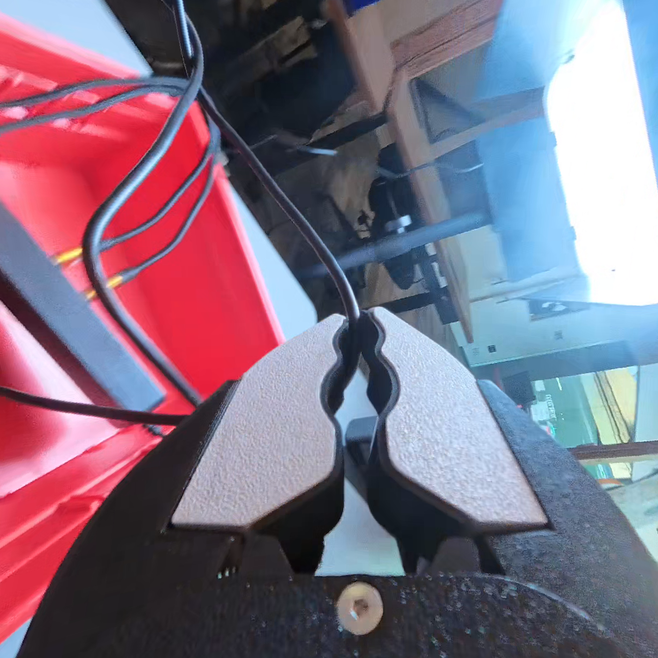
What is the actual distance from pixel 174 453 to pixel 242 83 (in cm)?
225.9

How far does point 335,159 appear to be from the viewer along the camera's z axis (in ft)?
9.542

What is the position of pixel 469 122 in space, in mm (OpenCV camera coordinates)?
(947, -1371, 2502)

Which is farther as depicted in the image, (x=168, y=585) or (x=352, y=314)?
(x=352, y=314)

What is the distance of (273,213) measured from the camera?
1.920 meters

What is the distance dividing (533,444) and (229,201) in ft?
0.843

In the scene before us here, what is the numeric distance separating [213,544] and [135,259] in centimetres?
29.1

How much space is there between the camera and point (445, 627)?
0.148 feet

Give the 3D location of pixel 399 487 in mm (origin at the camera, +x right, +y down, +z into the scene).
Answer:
(13, 29, 67)

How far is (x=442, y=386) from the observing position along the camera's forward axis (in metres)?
0.091

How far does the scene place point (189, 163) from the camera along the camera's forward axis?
0.273 m

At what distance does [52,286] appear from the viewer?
0.648 ft

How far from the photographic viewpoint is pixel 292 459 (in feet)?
0.244

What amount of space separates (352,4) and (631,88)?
1.509m

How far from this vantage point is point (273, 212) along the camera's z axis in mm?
1922

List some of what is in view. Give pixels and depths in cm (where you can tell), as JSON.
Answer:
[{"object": "black usb cable", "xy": [287, 204]}, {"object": "bin", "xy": [56, 452], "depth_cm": 23.9}, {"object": "hub", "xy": [32, 283], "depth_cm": 19.3}]
